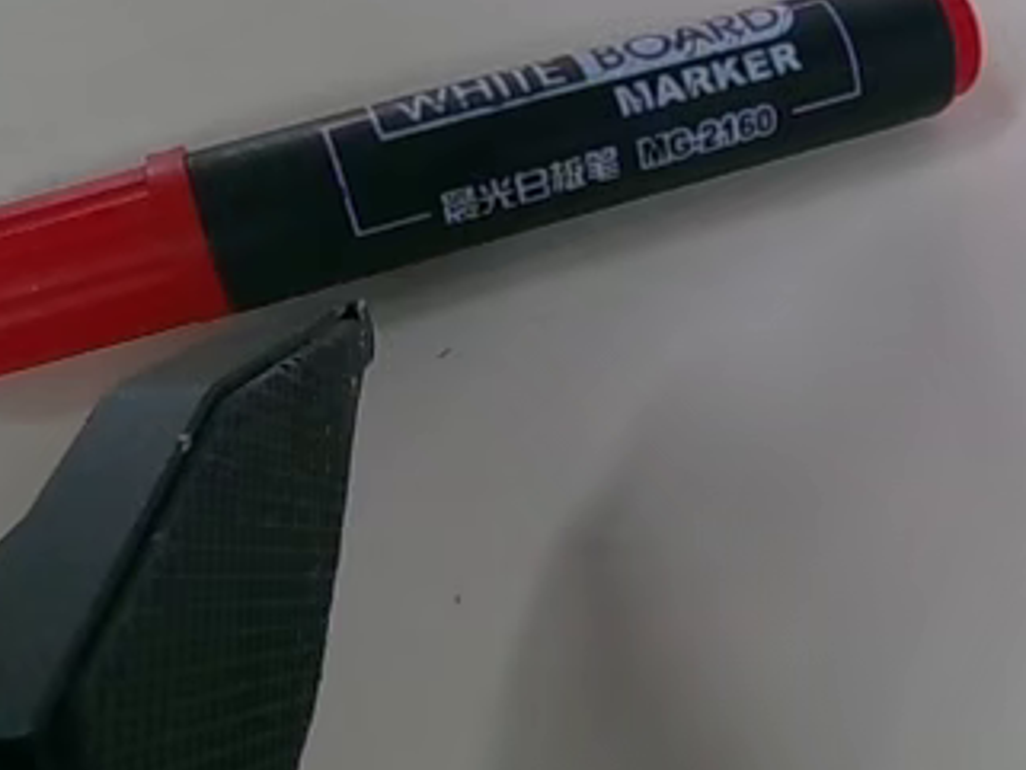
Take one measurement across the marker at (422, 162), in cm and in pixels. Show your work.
Real span ≈ 1.7 cm
Edge pixels: (405, 95), (446, 253)
Span in pixels = √((446 − 405)² + (253 − 95)²) = 163 px
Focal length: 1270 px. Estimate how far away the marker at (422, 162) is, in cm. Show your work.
Distance = focal length × real span / span in pixels = 1270 × 1.7 / 163 = 13.2 cm
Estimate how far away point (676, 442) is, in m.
0.129
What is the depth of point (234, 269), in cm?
12.7
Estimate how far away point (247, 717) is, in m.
0.073
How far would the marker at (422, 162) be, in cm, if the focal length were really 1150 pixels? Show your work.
Distance = focal length × real span / span in pixels = 1150 × 1.7 / 163 = 12.0 cm
